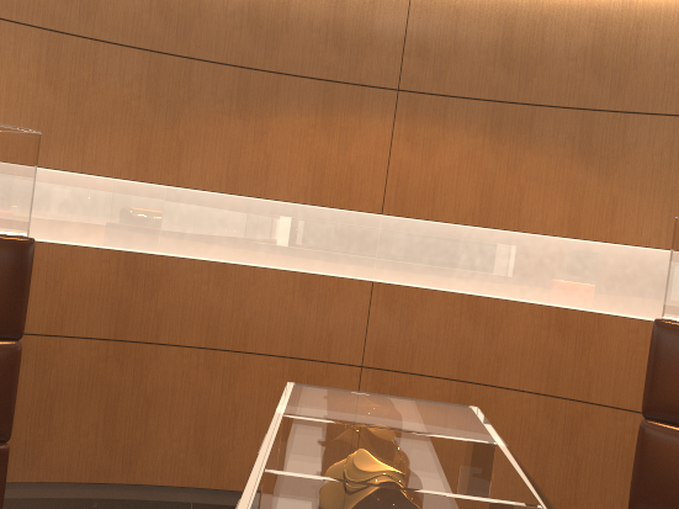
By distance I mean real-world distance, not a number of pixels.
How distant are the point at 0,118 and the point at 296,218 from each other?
1.77 meters

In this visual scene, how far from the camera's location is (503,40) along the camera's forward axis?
21.1 ft

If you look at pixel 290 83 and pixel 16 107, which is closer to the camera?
pixel 16 107

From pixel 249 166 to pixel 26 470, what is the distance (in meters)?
2.13

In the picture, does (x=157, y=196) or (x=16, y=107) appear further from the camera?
(x=157, y=196)

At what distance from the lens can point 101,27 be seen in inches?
240

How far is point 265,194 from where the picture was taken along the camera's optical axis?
255 inches

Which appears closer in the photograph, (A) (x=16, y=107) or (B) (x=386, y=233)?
(A) (x=16, y=107)

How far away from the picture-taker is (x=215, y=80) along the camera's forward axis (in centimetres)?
636

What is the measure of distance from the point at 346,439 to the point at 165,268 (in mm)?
3915

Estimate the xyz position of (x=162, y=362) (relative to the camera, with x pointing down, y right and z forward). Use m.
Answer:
(0.63, -1.03, 6.36)

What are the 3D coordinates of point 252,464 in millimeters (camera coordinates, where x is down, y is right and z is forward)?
(1252, -523, 6516)

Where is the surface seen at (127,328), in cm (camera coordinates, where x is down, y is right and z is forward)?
(43, -122, 627)

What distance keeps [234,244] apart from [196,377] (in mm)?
815

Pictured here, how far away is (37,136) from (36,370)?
154 cm

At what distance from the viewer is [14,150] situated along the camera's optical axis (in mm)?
5041

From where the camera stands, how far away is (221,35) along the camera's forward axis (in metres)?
6.36

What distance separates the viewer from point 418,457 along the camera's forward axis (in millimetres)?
2461

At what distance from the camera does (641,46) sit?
243 inches

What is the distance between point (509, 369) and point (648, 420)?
1247 mm

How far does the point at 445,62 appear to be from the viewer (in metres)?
6.49
